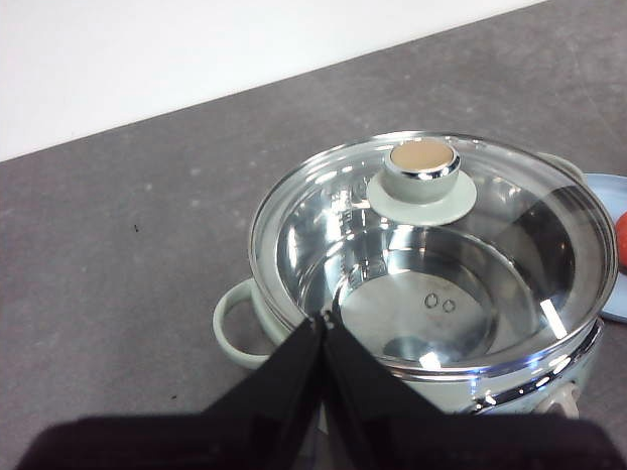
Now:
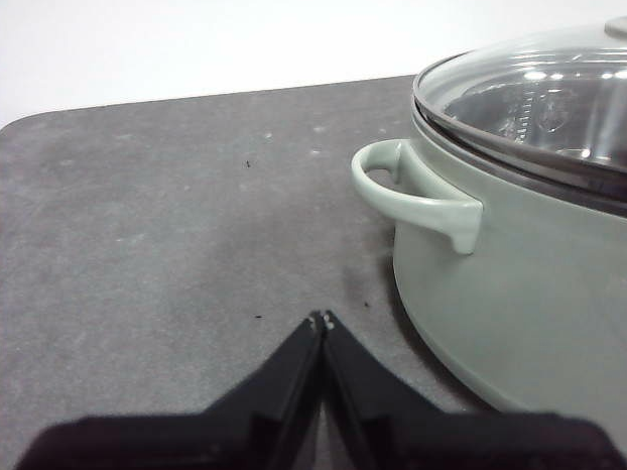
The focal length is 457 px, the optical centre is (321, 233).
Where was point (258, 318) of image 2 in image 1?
[174, 398]
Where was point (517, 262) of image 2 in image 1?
hidden
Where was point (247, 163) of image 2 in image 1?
[135, 228]
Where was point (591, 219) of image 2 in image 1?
hidden
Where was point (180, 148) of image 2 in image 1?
[67, 219]
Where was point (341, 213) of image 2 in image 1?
[226, 272]
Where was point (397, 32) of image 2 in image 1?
[250, 48]
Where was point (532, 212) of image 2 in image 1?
hidden
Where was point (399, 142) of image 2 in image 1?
[248, 283]
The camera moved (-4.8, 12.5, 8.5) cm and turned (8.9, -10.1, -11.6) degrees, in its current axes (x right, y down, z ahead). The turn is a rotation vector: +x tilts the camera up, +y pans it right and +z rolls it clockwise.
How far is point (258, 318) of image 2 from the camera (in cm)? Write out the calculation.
Same point in image 1: (174, 398)
Lens distortion: small
With the camera's turn undone = (174, 398) rotated by (-8.9, 10.1, 11.6) degrees = (215, 447)
Shift in y = 447 - 318 = 129 px
Pixels from centre = 447 - 233 = 214 px
Depth = (focal length * move down - pixels from centre * move ahead) / shift = (457 * 12.5 - 214 * 8.5) / 129 = (5712.5 - 1819) / 129 = 3893.5 / 129 = 30.2 cm
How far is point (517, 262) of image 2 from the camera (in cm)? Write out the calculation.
Same point in image 1: hidden, so can't triangulate
Estimated depth: about 18.0 cm
